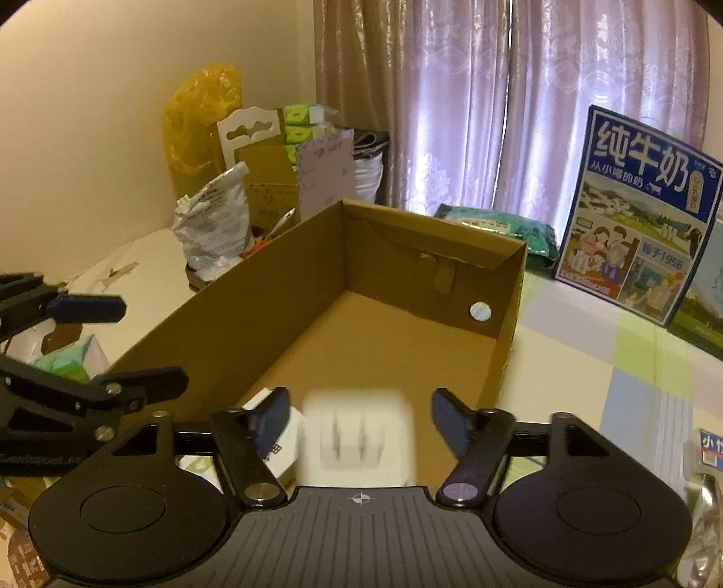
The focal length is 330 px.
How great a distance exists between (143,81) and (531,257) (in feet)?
4.93

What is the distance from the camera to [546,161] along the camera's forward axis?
113.3cm

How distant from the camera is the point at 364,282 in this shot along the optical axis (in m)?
0.43

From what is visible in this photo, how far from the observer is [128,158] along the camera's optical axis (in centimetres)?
105.5

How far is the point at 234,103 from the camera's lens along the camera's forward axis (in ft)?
3.65

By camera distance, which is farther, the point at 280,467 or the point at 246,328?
the point at 246,328

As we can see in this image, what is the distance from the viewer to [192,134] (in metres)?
1.08

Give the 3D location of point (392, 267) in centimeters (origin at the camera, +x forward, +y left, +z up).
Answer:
(39.2, -3.7, 5.2)

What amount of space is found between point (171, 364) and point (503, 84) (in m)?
1.45

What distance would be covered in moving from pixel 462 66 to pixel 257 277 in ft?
4.57

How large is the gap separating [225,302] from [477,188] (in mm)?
1412

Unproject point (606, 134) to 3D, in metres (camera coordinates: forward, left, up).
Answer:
(0.310, -0.324, 0.234)

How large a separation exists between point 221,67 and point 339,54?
2.122 ft

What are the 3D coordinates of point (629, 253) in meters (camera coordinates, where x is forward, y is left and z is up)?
(0.374, -0.393, 0.085)

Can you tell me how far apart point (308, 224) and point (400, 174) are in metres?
1.32

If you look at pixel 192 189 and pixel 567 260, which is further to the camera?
pixel 192 189

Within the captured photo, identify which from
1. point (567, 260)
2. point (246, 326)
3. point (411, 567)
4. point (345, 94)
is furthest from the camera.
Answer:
point (345, 94)

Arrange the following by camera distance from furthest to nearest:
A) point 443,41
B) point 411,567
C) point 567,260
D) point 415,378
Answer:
point 443,41 > point 567,260 > point 415,378 > point 411,567

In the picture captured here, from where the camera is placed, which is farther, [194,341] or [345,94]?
[345,94]

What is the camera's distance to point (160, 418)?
0.08 m

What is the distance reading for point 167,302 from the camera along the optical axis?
914mm

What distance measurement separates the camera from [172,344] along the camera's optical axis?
21.9cm

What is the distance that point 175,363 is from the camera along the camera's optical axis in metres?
0.23
